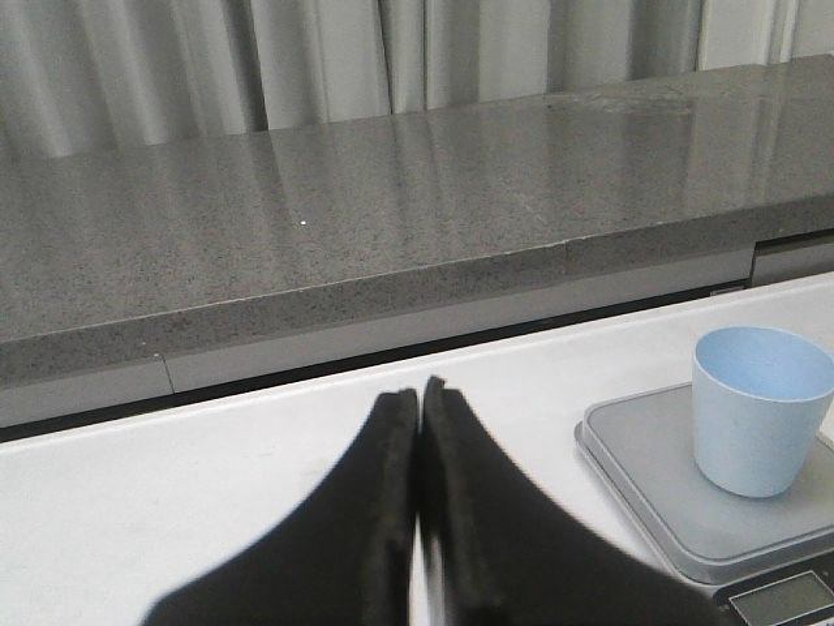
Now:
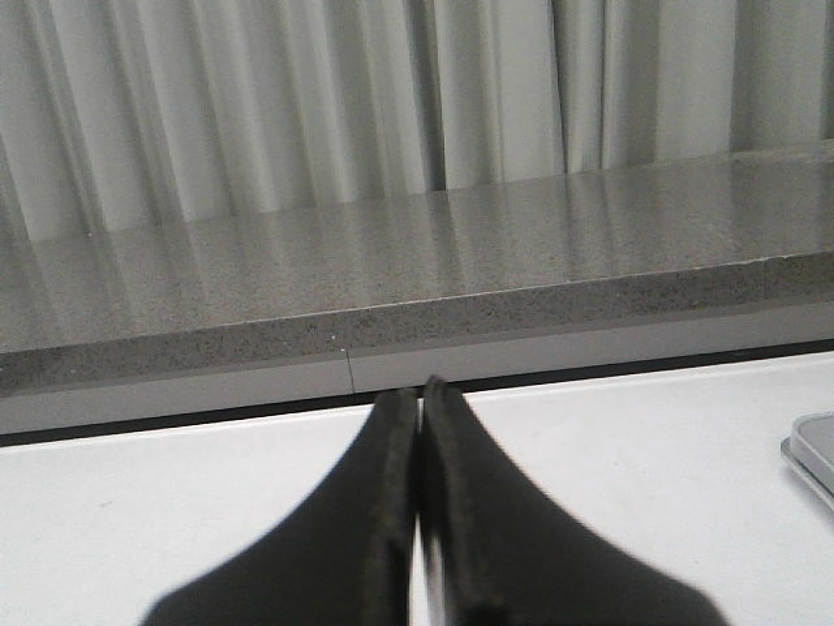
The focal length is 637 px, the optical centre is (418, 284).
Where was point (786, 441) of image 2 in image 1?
[579, 427]
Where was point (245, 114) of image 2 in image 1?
[17, 43]
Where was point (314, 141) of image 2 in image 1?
[109, 75]
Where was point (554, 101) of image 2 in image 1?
[377, 36]
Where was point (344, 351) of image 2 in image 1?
[158, 356]
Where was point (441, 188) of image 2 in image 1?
[262, 127]
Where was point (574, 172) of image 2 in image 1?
[399, 113]
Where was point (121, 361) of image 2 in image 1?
out of view
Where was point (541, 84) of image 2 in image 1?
[363, 18]
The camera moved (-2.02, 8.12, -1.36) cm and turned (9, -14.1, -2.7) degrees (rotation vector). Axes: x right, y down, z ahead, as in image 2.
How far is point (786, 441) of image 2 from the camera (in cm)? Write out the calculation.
In image 1: (579, 427)
Lens distortion: small
Corrected for the turn = (579, 427) rotated by (-9, 14.1, 2.7) degrees = (765, 571)
Shift in y = 571 − 441 = 130 px
Pixels from centre = 571 − 284 = 287 px
Depth = (focal length × move down − pixels from centre × move ahead) ÷ shift = (637 × 8.12 − 287 × (-1.36)) ÷ 130 = (5172.44 − (-390.32)) ÷ 130 = 5562.76 ÷ 130 = 42.8 cm
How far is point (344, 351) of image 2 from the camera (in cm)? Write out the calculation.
In image 1: (158, 356)
Lens distortion: small
Corrected for the turn = (158, 356) rotated by (-9, 14.1, 2.7) degrees = (318, 444)
Shift in y = 444 − 351 = 93 px
Pixels from centre = 444 − 284 = 160 px
Depth = (focal length × move down − pixels from centre × move ahead) ÷ shift = (637 × 8.12 − 160 × (-1.36)) ÷ 93 = (5172.44 − (-217.6)) ÷ 93 = 5390.04 ÷ 93 = 58.0 cm
